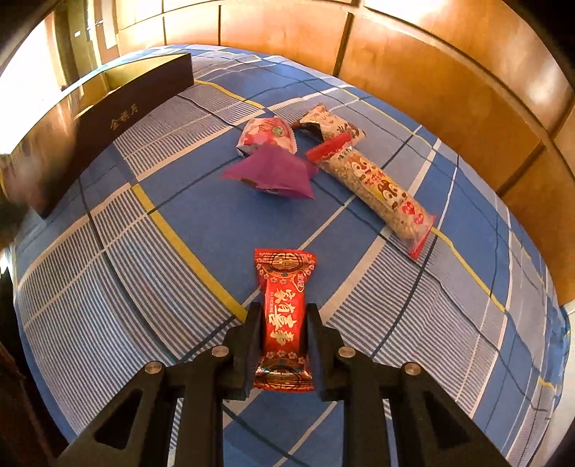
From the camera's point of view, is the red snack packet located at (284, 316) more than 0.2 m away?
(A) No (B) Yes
A

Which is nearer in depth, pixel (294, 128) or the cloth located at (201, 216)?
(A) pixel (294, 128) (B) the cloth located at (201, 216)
B

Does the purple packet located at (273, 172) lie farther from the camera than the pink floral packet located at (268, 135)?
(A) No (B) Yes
A

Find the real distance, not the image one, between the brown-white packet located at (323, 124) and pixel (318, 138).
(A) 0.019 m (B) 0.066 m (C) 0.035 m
A

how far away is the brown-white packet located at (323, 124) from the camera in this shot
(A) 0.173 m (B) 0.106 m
A

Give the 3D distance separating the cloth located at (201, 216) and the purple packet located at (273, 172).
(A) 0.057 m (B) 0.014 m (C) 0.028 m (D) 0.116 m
A

